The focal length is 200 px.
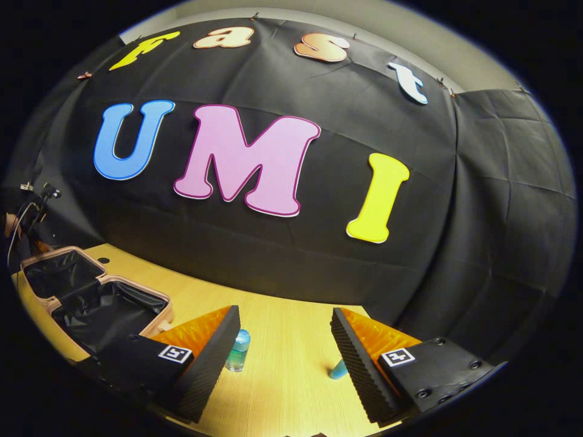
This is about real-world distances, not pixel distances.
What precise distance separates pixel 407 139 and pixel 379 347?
0.735 m

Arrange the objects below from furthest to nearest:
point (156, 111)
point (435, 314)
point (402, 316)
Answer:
point (402, 316) > point (435, 314) > point (156, 111)

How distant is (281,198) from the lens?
523mm

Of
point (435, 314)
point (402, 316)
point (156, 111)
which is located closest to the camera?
point (156, 111)

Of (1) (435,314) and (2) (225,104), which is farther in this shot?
(1) (435,314)

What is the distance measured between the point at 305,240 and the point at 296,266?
0.348ft

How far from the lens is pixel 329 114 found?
50.4 cm

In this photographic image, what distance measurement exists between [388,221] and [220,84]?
2.422 ft

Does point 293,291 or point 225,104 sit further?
point 293,291

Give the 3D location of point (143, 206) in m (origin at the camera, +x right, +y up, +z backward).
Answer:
(-0.478, 0.048, -0.491)

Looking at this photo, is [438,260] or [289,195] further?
[438,260]

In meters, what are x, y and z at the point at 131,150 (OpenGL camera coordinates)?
(-0.502, 0.252, -0.418)

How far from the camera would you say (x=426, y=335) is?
51.0 cm

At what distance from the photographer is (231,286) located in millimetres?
621

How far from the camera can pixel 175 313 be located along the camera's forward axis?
40.2 cm

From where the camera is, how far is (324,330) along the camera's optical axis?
0.488 metres

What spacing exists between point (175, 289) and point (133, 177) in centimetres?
43.7

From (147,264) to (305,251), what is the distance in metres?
0.613

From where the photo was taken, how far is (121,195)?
0.466 m

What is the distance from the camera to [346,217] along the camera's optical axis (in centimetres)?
56.2

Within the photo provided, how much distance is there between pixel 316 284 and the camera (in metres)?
0.617

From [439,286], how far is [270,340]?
0.687 metres

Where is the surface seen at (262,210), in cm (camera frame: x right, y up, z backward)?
(-8.0, 2.5, -52.4)
